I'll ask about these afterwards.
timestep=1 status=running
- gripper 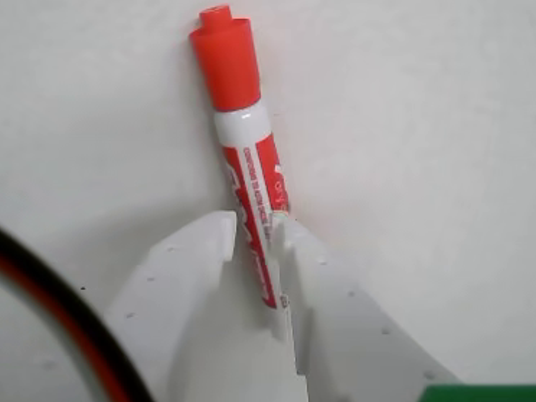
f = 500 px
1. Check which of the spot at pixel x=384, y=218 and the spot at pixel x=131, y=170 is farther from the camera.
the spot at pixel x=384, y=218
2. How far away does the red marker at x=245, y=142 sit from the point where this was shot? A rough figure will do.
about 14 cm
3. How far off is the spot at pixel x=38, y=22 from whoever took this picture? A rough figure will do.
about 13 cm
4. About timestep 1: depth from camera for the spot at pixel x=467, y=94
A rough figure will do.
about 16 cm
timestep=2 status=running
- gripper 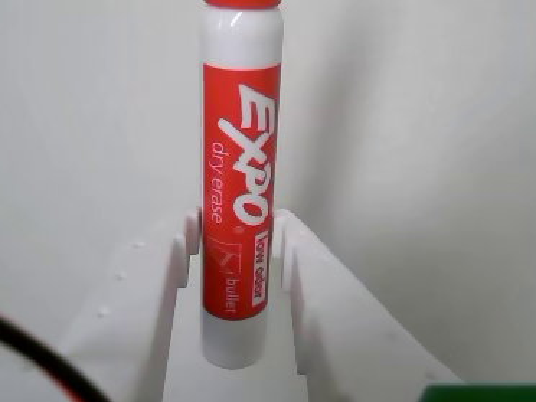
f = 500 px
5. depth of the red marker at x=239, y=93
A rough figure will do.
about 12 cm
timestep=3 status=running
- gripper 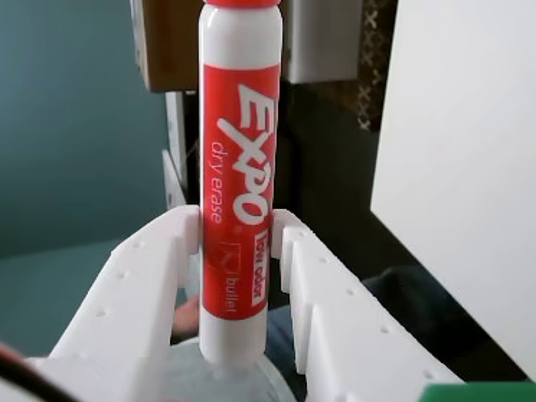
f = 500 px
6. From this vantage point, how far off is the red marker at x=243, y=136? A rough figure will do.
about 13 cm
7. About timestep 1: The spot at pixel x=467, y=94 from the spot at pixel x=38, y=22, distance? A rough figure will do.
about 13 cm
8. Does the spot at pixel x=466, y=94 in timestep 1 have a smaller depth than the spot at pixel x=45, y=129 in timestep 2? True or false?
true
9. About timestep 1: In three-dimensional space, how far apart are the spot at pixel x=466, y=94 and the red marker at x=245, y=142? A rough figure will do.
about 7 cm
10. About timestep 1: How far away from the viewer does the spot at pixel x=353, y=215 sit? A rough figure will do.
about 17 cm
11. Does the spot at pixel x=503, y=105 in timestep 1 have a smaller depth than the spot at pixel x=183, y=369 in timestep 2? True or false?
true
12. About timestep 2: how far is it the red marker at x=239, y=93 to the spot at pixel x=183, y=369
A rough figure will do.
about 15 cm
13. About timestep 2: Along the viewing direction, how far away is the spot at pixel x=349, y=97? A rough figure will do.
about 17 cm
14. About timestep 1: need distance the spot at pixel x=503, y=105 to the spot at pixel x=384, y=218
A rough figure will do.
about 5 cm
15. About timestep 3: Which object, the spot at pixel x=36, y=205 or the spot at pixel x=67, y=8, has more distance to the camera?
the spot at pixel x=36, y=205
